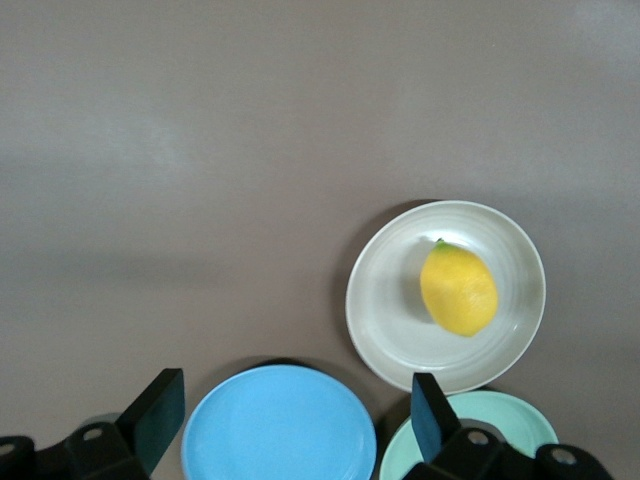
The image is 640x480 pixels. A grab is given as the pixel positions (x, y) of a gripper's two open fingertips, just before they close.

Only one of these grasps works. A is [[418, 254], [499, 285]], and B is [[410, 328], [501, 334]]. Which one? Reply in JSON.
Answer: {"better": "A", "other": "slips"}

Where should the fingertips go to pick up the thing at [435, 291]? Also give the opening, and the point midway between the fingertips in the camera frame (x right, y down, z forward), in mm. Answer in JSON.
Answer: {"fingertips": [[425, 326], [482, 248]], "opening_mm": 90, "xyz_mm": [122, 41, 361]}

